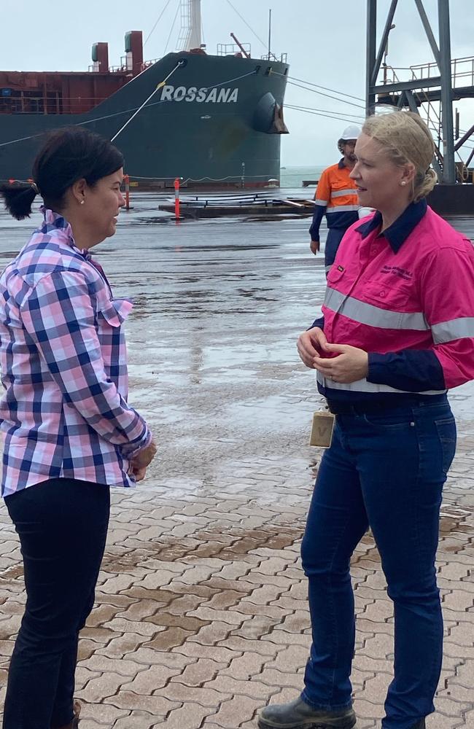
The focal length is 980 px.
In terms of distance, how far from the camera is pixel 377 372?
101 inches

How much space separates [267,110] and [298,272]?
134ft

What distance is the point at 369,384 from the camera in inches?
103

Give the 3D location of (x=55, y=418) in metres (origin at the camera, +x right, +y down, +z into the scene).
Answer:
(-0.43, 0.13, 2.32)

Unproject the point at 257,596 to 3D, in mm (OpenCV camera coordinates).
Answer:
(77, 893, 3770)

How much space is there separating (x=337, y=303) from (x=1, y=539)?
2.33 m

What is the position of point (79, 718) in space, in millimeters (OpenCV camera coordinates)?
(-454, 1018, 2820)

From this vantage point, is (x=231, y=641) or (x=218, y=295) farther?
(x=218, y=295)

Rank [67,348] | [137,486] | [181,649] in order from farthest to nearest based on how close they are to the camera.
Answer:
[137,486]
[181,649]
[67,348]

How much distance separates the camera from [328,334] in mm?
2770

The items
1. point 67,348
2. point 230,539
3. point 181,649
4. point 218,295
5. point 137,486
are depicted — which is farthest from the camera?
point 218,295

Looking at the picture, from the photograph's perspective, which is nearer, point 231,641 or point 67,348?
point 67,348

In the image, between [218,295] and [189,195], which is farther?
[189,195]

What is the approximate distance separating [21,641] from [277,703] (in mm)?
942

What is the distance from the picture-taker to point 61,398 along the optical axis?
91.5 inches

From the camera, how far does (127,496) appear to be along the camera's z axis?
5035mm

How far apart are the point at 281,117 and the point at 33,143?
2110 inches

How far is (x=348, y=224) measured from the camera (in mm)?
7895

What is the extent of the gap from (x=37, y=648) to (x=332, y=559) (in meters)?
0.88

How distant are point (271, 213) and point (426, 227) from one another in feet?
92.7

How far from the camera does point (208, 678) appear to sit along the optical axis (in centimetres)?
314

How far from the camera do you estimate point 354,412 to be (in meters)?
2.69

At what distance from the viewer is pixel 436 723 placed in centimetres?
288
